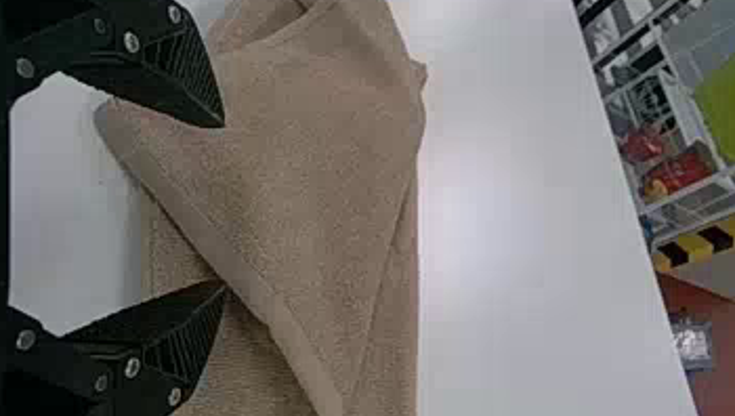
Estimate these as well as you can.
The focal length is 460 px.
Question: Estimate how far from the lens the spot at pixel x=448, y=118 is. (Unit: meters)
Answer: 0.444

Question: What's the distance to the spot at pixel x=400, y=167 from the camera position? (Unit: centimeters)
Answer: 32.9

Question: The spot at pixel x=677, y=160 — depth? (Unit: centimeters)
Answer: 147.7

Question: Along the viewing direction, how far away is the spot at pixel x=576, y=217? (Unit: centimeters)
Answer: 48.0

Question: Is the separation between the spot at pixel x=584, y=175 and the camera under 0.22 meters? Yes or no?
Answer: No.

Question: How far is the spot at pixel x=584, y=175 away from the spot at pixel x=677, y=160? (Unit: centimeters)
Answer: 124.0

